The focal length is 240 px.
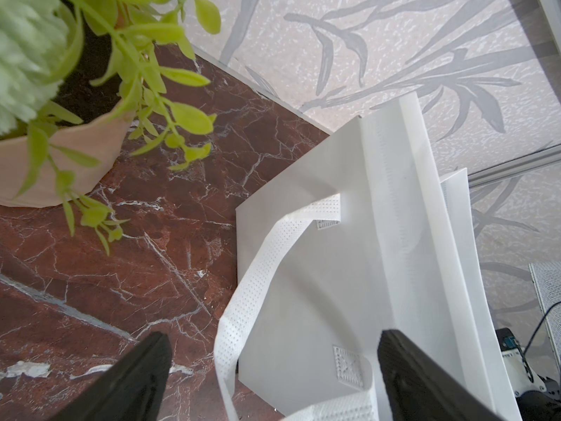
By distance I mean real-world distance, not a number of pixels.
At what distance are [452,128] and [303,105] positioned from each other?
0.40m

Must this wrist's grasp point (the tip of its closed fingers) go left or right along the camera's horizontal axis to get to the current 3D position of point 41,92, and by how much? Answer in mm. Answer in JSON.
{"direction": "left", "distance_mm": 67}

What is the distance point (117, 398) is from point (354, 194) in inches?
6.43

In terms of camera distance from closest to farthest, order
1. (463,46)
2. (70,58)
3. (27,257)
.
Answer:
(70,58) < (27,257) < (463,46)

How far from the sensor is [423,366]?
7.3 cm

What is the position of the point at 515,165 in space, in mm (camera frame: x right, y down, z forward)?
(682, -124, 703)

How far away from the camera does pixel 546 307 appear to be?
559 mm

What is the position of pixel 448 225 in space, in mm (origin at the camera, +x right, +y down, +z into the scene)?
(94, 8, 134)

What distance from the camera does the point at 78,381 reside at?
0.785 ft

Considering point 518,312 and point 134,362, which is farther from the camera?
point 518,312

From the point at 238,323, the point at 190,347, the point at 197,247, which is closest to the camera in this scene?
the point at 238,323

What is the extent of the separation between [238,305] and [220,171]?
285 millimetres

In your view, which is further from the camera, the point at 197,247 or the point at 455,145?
the point at 455,145

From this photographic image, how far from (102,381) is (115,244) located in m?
0.27

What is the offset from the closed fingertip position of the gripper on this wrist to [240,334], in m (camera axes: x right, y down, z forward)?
(-0.023, 0.023, 0.052)

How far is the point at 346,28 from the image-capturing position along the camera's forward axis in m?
0.42

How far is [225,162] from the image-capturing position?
1.338 ft

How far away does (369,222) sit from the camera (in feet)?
0.56

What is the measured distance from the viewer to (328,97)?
21.79 inches

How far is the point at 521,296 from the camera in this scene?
64.6 centimetres

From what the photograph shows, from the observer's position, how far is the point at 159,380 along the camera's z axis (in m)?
0.09

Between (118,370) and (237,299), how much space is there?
82 mm

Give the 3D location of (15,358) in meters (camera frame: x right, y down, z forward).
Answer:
(-0.255, 0.133, 0.219)

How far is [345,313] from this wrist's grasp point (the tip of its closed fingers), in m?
0.11

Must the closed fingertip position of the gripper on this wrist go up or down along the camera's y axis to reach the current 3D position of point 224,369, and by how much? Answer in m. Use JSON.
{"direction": "down", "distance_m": 0.035}

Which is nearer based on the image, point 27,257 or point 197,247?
point 27,257

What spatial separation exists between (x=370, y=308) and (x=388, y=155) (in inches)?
3.92
